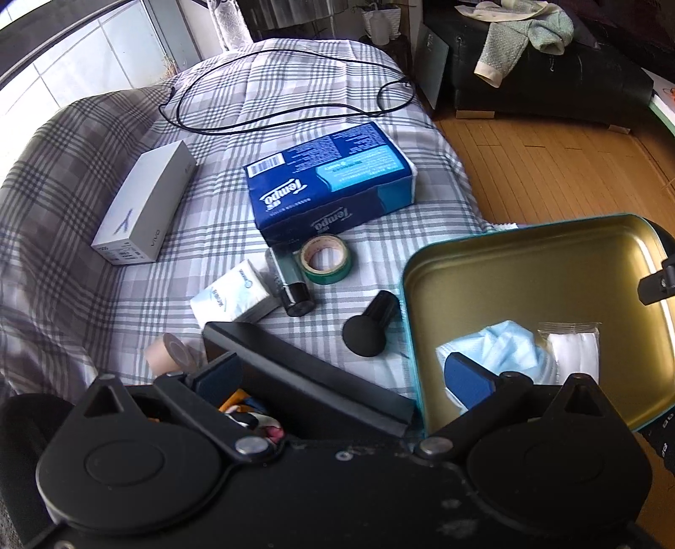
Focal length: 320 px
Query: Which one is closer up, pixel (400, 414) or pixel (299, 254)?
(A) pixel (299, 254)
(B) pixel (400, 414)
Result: (B)
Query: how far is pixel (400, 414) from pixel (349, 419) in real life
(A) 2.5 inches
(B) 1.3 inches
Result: (B)
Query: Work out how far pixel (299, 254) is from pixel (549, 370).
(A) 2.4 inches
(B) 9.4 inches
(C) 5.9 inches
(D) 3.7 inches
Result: (B)
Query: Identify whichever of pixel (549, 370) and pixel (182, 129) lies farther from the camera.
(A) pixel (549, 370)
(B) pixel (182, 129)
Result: (B)
